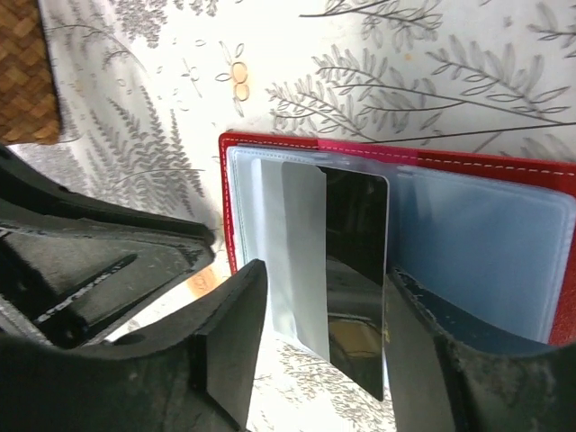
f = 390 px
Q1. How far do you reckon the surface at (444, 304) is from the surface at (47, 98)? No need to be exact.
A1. Approximately 313 mm

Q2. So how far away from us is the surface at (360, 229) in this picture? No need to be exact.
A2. Approximately 132 mm

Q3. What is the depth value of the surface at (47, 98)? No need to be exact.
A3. Approximately 297 mm

